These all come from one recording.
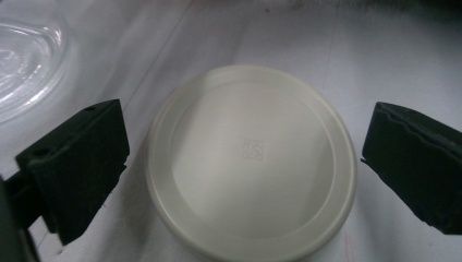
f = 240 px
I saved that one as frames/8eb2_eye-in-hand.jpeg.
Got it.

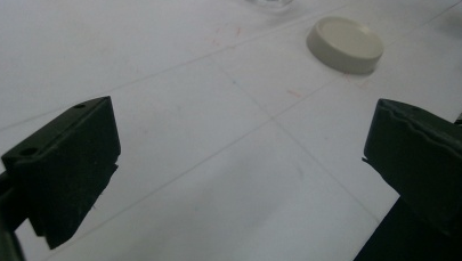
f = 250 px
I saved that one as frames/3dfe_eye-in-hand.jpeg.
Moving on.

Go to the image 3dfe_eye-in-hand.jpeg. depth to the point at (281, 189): 173mm
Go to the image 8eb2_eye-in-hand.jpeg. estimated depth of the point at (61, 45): 129mm
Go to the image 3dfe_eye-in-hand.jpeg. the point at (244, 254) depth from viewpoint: 143mm
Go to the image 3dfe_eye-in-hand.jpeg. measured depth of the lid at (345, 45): 274mm
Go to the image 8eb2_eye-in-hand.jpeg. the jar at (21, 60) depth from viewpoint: 123mm
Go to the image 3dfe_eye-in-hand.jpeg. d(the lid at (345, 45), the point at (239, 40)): 119mm
